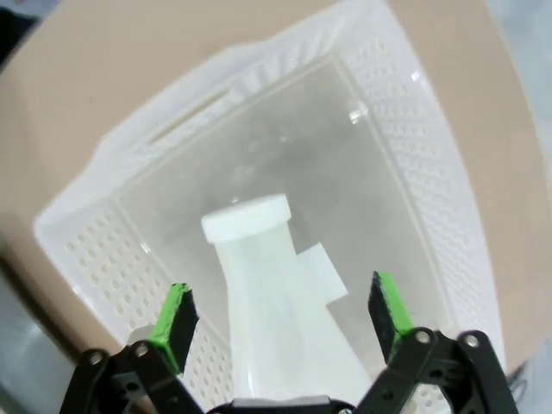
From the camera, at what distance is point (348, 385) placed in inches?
7.32

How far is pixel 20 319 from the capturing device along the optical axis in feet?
0.80

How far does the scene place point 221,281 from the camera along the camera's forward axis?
0.767ft

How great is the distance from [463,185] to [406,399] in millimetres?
114

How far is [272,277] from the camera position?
6.91 inches

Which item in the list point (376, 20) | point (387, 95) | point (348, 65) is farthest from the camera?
point (348, 65)

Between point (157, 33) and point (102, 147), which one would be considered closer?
point (102, 147)

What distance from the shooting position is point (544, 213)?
0.746 ft

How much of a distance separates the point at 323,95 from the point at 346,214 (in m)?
0.09

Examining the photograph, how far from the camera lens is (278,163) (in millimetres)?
208

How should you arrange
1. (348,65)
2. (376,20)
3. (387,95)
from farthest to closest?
(348,65) → (387,95) → (376,20)

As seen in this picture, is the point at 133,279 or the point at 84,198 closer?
the point at 84,198

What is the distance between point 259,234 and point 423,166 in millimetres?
104

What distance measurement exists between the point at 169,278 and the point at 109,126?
0.12 meters

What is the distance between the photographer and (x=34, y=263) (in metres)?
0.23

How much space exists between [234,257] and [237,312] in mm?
36

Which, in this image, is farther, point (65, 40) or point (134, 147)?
point (65, 40)

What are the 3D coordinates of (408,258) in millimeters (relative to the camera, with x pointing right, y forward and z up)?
(105, 234, -34)

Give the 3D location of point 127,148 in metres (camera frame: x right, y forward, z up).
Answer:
(-0.071, 0.134, 0.032)

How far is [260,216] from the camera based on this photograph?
0.17 meters

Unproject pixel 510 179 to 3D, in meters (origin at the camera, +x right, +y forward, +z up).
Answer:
(0.201, 0.216, 0.031)

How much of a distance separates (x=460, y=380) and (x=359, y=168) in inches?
6.19

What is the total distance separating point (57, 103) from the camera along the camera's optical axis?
186 millimetres
